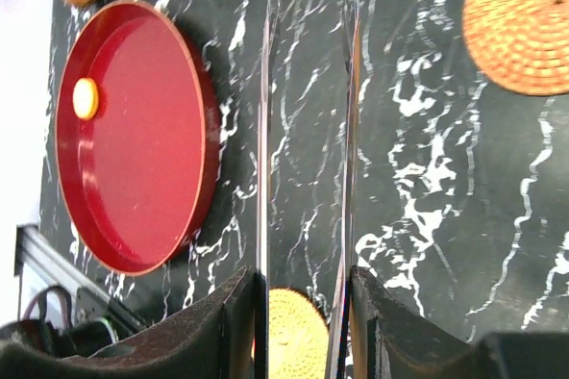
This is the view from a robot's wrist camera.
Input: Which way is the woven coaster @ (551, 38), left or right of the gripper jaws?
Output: Right, I think.
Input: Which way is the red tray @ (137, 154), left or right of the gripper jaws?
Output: Left, I think.
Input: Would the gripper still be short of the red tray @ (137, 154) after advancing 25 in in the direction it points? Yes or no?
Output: No.
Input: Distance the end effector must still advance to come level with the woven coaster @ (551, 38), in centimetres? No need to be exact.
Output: 15 cm from the fingertips.
